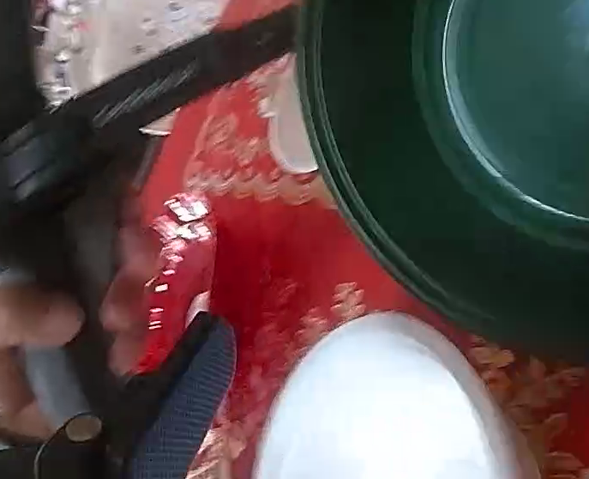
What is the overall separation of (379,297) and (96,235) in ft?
0.59

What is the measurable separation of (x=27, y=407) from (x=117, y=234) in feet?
0.27

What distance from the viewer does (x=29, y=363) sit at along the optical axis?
17.8 centimetres

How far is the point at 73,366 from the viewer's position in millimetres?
181

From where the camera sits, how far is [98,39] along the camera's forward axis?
994 mm

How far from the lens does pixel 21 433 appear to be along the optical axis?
181mm

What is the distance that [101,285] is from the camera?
170 mm

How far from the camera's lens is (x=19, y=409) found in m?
0.18

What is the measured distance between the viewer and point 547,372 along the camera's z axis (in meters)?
0.20

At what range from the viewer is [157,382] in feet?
0.31

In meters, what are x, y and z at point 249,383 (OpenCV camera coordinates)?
(-0.036, 0.108, 0.390)

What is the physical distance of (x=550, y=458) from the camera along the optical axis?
7.45 inches

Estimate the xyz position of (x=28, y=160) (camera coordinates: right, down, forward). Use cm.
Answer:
(-8.8, -2.3, 15.7)

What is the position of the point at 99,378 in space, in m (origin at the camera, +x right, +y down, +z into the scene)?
(-0.075, 0.053, 0.187)

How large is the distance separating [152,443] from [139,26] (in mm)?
1064
